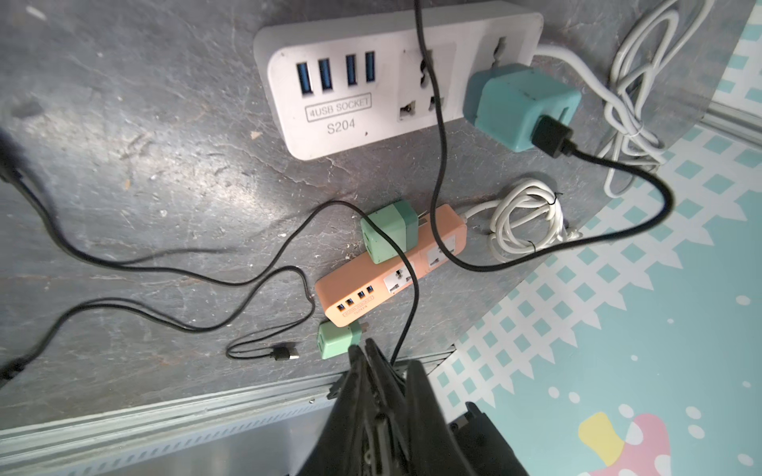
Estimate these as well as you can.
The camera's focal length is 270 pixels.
Lining up with the white power strip — what's the left/right and up/down move for the gripper?
[A] left 17 millimeters and up 89 millimeters
[B] left 17 millimeters and down 89 millimeters

A

How far does the TCP still need to travel forward to reach the level of the white power strip?
[A] 141 millimeters
[B] 43 millimeters
[C] 24 millimeters
[D] 78 millimeters

D

